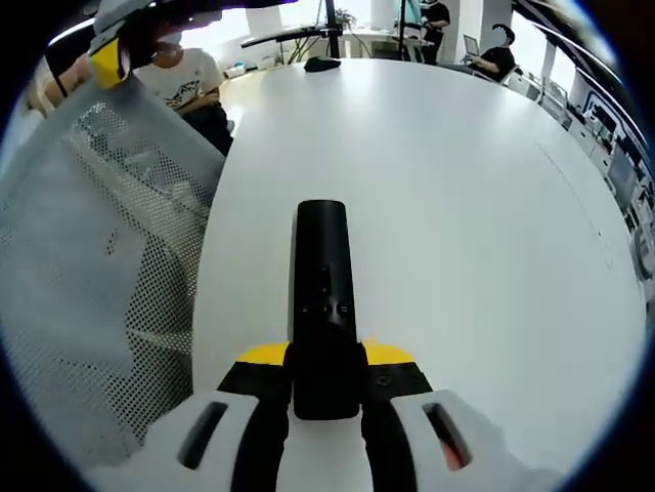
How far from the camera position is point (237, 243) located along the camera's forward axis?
0.567 feet

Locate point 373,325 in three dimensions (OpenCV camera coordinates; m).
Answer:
(0.031, 0.052, 0.133)

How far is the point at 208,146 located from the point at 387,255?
0.805ft

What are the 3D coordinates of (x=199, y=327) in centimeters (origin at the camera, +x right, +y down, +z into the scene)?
(-9.8, 6.3, 13.8)

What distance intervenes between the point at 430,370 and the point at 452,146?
0.257 metres

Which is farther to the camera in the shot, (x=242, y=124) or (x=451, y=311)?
(x=242, y=124)

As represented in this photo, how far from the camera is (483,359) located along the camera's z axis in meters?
0.109

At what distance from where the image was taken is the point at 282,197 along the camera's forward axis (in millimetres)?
194

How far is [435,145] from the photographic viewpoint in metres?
0.223

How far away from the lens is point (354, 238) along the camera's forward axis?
0.166 m

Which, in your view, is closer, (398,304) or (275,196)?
(398,304)

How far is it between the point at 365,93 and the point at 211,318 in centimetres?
40.0

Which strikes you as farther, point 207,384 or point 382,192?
point 382,192

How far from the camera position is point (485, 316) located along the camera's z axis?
0.407ft

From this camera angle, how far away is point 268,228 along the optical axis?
0.178 metres

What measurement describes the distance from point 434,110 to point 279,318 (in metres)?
0.377

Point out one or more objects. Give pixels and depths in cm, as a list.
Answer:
- table (461, 205): 17.5 cm
- remote (324, 297): 13.1 cm

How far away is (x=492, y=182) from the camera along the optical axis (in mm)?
188
